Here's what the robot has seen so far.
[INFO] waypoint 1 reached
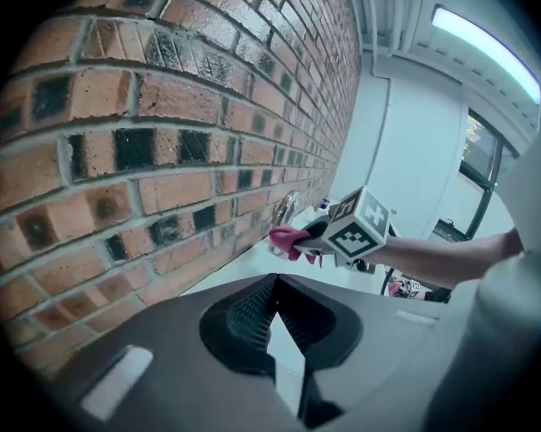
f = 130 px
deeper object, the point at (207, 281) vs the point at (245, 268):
the point at (245, 268)
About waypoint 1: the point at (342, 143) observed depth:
111.0 centimeters
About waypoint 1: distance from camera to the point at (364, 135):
113.9 centimeters
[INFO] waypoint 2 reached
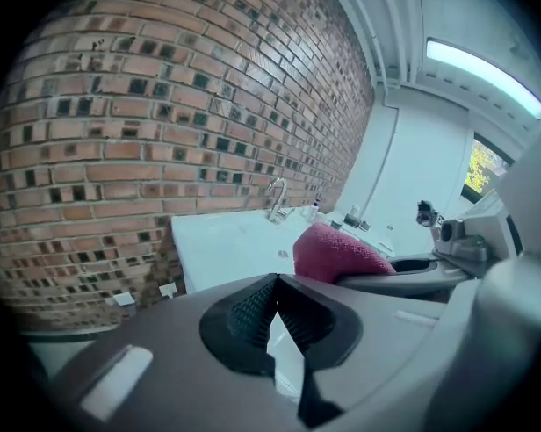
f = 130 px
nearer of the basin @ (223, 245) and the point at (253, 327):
the point at (253, 327)
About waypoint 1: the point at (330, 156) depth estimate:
88.4 centimeters
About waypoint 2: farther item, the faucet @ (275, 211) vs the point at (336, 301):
the faucet @ (275, 211)
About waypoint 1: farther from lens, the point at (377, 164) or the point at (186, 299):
the point at (377, 164)
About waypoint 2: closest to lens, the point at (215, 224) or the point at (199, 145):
the point at (199, 145)
